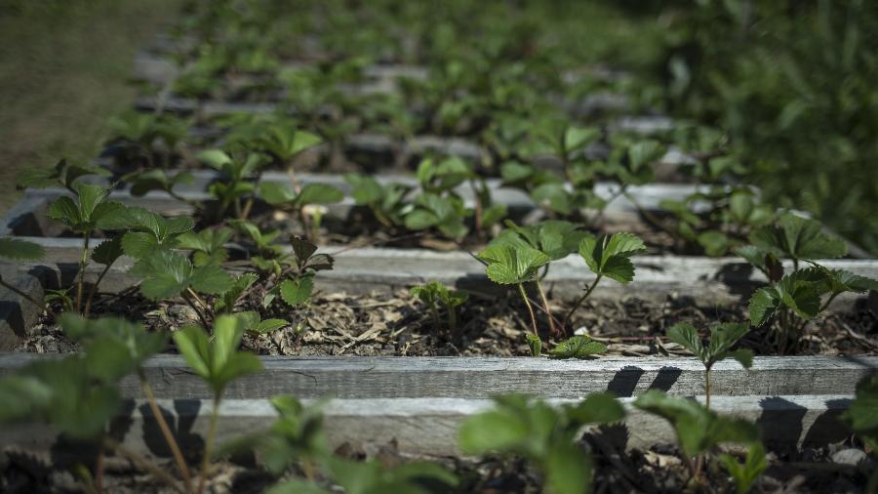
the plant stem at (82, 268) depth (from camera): 0.841 m
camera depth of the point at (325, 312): 0.939 m
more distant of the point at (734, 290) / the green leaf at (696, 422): the point at (734, 290)
